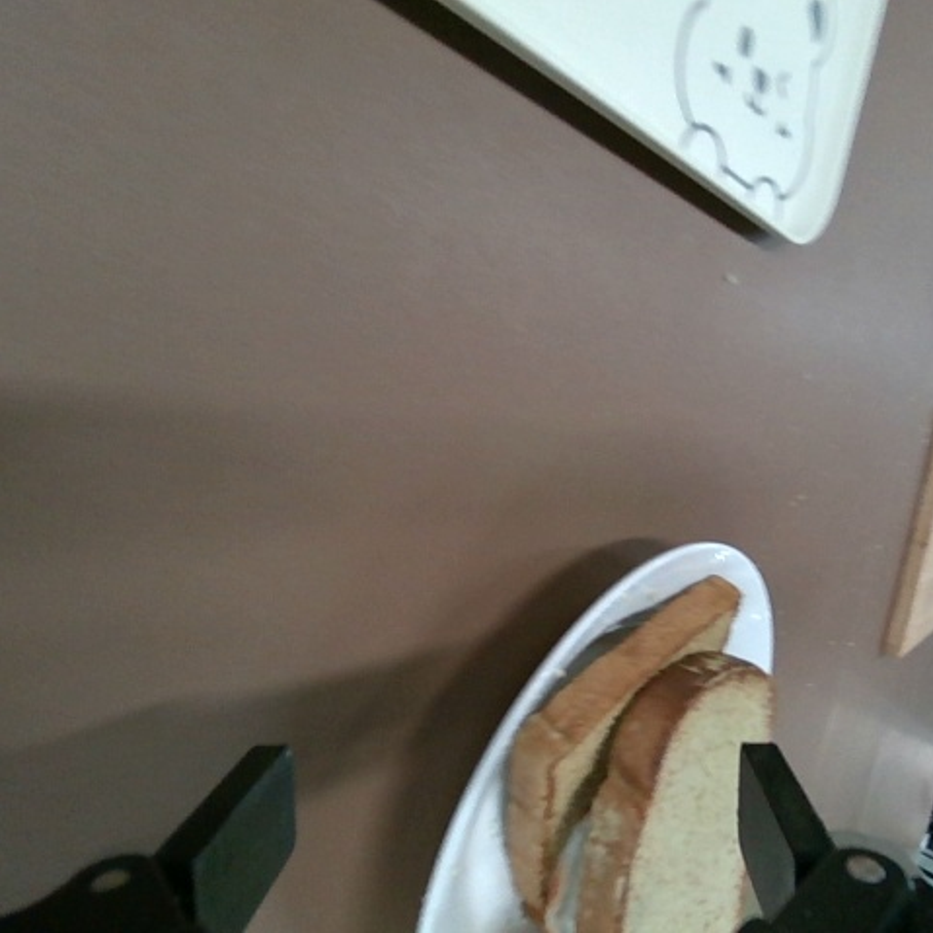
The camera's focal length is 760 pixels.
[request] How much do the fingers need to go left or right to get in line with the cream bear-print tray at (743, 90)? Use inches. Return JSON. Positive means right.
[reply] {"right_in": 3.1}
[request] What lateral offset separates the white plate at (470, 898) from the gripper's fingertips? Use inches. Return JSON. Use signs: + is right.
[reply] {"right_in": -0.8}
[request] wrist camera vertical offset from the gripper's centerline to the cream bear-print tray at (743, 90)
Use inches. Return JSON. Count down as positive.
[reply] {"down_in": -7.8}
[request] How much does the wrist need to advance for the fingertips to be even with the white plate at (470, 898)? Use inches. Return JSON.
[reply] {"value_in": 3.0}
